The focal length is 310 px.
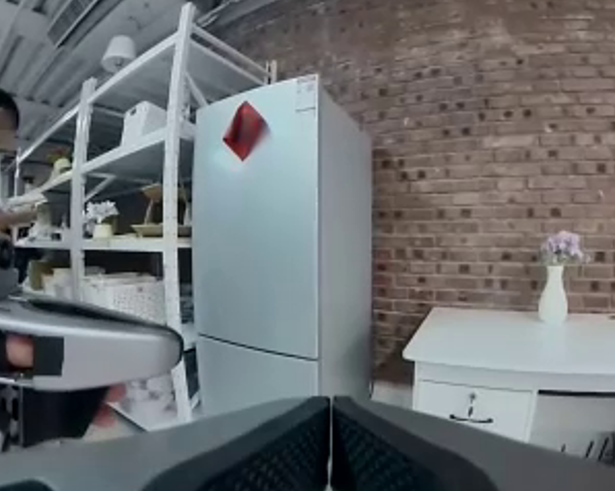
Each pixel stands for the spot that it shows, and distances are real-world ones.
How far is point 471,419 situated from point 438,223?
2.584ft

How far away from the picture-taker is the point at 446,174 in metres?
1.207

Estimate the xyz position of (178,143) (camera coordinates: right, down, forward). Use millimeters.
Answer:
(-480, -375, 1093)

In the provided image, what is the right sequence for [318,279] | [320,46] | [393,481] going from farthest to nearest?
[320,46], [318,279], [393,481]

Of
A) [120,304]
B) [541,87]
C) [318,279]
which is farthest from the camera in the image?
[120,304]

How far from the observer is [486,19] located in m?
1.072

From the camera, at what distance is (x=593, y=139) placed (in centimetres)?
89.2

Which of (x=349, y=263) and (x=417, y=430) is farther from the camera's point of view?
(x=349, y=263)

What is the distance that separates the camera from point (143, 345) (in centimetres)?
14.8

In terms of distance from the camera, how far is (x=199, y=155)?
1.071 meters

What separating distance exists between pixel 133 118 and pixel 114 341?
66.10 inches

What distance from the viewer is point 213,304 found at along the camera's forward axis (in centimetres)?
104.9

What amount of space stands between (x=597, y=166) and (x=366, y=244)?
98.9cm

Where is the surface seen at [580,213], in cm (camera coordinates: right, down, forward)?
(104.1, -12.5, 93.6)

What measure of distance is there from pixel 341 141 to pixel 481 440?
102.0 centimetres

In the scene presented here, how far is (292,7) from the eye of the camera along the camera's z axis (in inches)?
62.58

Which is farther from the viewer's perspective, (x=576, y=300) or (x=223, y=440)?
(x=576, y=300)

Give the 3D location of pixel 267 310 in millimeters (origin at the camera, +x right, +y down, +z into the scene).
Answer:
(-123, 197, 935)

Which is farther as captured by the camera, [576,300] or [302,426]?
[576,300]

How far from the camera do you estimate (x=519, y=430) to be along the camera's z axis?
0.626 m

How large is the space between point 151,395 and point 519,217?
1812 mm

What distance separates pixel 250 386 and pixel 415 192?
3.288 feet

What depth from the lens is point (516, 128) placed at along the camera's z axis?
3.441ft
